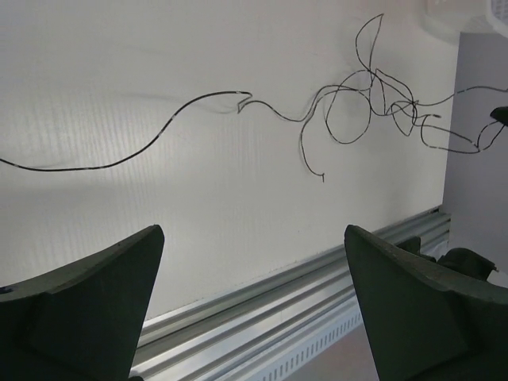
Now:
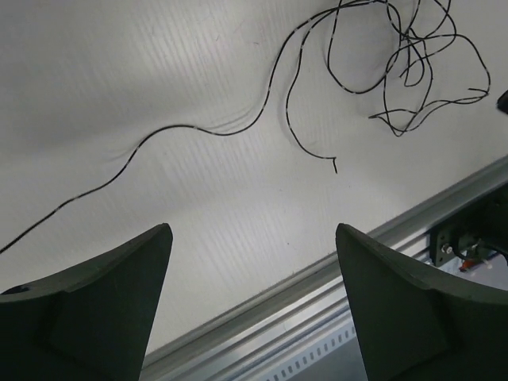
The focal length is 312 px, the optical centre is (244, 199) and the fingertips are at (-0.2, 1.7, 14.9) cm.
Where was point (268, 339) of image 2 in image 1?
[266, 328]
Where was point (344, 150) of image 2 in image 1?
[330, 171]
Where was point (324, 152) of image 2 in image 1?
[317, 169]
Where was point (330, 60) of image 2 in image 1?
[328, 117]
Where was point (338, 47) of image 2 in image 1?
[334, 111]
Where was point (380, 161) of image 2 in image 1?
[348, 189]
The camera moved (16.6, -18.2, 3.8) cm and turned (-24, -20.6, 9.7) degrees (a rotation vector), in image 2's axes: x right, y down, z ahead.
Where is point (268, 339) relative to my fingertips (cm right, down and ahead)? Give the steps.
In image 1: (266, 328)
Lens distortion: small
Corrected for the turn = (266, 328) rotated by (24, 20.6, -9.7) degrees = (393, 180)
Parallax in y = 180 − 339 = -159 px
Pixels from centre = 180 − 199 = -19 px
Depth = (focal length × move down − pixels from centre × move ahead) ÷ parallax = (312 × (-18.2) − (-19) × 3.8) ÷ (-159) = (-5678.4 − (-72.2)) ÷ (-159) = -5606.2 ÷ (-159) = 35.3 cm
Right of the camera = (x − centre x) × depth ÷ focal length = (268 − 244) × 35.3 ÷ 312 = 2.7 cm
Down from the camera = (y − centre y) × depth ÷ focal length = (339 − 199) × 35.3 ÷ 312 = 15.8 cm
Offset = (right, down, depth) − fingertips = (2.7, 15.8, 35.3) − (-0.2, 1.7, 14.9) = (2.9, 14.1, 20.4) cm
Between the fingers? no
